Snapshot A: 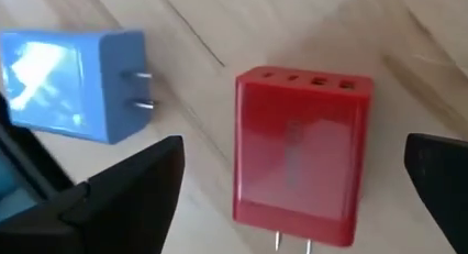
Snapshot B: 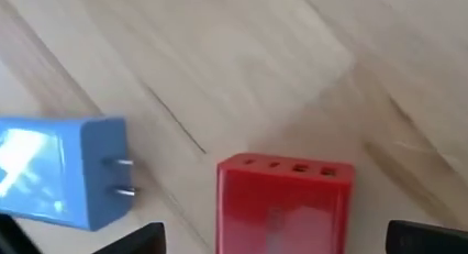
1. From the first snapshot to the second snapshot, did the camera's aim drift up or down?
up
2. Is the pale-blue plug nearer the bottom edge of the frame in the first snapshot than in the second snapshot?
no
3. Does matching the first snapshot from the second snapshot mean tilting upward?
no
